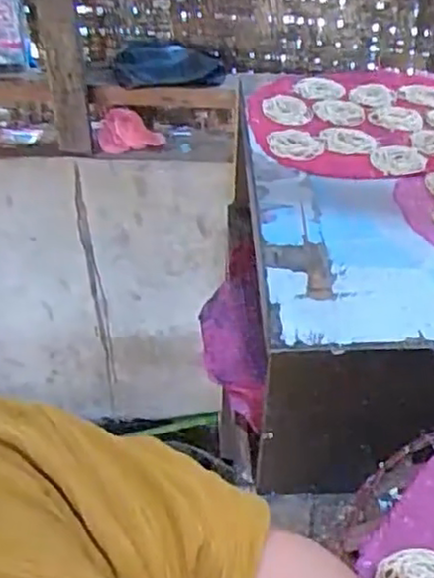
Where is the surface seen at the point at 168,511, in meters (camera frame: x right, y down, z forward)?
(-0.022, 0.104, 0.322)

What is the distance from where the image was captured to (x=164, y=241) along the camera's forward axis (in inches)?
55.16

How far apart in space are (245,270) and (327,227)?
305 mm

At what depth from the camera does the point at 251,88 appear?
40.60 inches

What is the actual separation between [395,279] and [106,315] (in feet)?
3.146

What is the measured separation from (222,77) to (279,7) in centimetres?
20.4

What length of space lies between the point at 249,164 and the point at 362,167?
0.482 feet

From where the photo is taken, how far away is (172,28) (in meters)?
1.282

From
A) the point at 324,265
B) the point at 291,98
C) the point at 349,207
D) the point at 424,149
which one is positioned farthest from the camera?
the point at 291,98

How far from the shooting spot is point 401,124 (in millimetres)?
944

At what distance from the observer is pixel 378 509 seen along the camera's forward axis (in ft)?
1.721

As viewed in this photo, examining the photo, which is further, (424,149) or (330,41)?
(330,41)

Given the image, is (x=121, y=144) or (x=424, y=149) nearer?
(x=424, y=149)

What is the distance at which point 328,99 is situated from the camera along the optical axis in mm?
996

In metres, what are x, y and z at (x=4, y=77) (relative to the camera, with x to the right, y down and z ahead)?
(-0.401, -0.402, 1.308)

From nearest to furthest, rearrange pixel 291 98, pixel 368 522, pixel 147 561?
pixel 147 561 < pixel 368 522 < pixel 291 98

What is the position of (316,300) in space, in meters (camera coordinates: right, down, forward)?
(0.099, 0.011, 0.664)

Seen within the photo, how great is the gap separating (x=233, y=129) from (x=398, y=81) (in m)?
0.390

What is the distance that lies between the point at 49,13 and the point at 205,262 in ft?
1.836

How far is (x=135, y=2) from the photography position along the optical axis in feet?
4.086

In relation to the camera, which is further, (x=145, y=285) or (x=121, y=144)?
(x=145, y=285)

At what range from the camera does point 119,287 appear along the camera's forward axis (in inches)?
58.72

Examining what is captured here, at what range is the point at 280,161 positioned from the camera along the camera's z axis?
0.857 m
